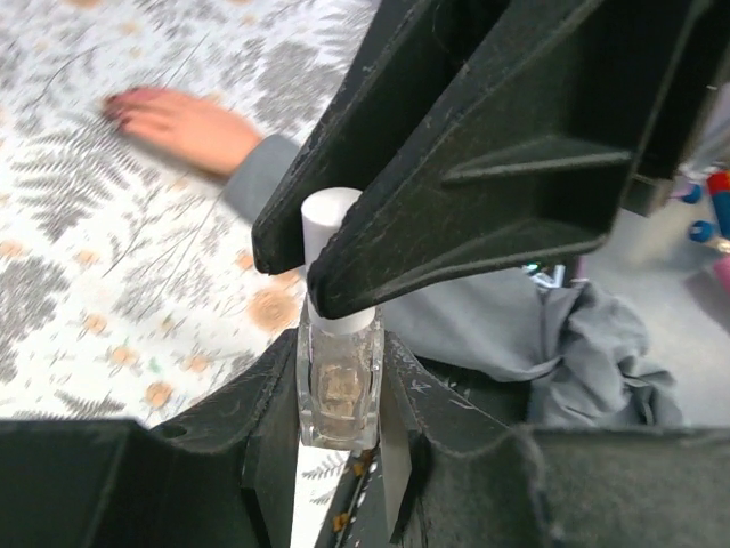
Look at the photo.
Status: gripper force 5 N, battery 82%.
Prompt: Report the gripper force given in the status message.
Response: The gripper force is 5 N.

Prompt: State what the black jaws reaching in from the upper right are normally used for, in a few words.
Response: Gripping and holding objects

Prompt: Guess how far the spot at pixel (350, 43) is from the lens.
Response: About 635 millimeters.

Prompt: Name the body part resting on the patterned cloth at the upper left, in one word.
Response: Hand

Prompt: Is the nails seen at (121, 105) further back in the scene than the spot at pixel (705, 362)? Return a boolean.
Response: False

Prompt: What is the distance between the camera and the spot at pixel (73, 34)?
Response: About 508 millimeters.

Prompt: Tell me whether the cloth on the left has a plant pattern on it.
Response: Yes, it has flowers and ferns.

